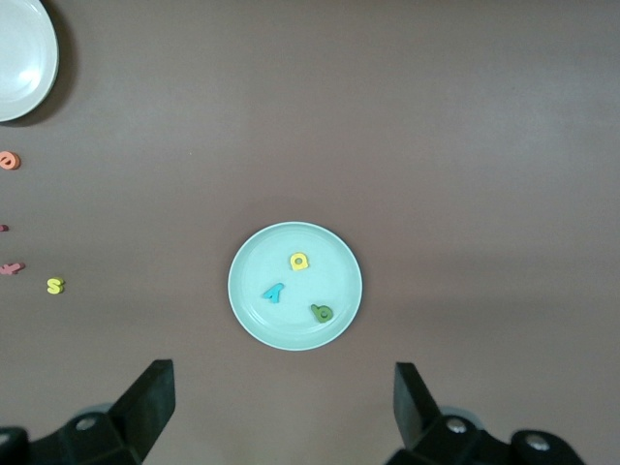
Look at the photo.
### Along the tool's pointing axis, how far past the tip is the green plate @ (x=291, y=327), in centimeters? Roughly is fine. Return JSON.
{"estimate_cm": 41}

